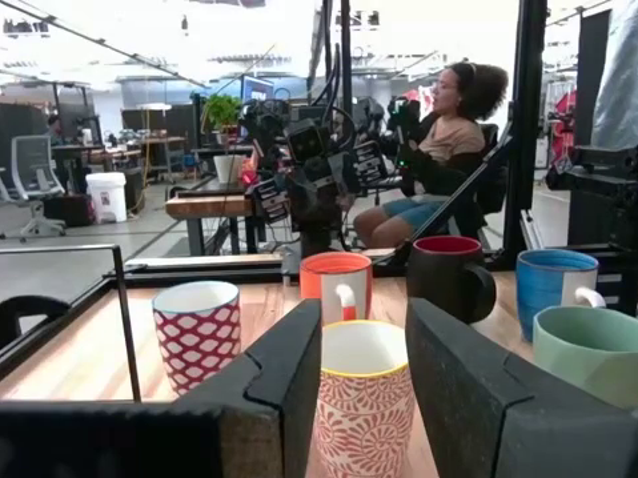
**Question:** Once the image is turned upside down by a half-turn rotation, is the yellow-rimmed mug at pixel <364, 408> on the left or right of the red-and-white patterned mug at pixel <189, 325>?
**Answer:** left

**Question:** If the wrist camera were remounted upside down, on which side of the gripper would the thin metal leg at pixel <133, 373> show up in its photos, left or right?
**Answer:** right

**Question:** With y measured downward from the top of the image, whose center has the lower y number, the red-and-white patterned mug at pixel <189, 325> or the yellow-rimmed mug at pixel <364, 408>?
**Answer:** the red-and-white patterned mug

**Question:** From the camera's view, a person staring at the thin metal leg at pixel <133, 373> hears 'look at the yellow-rimmed mug at pixel <364, 408>'. Which way do they turn, left or right?
**Answer:** right

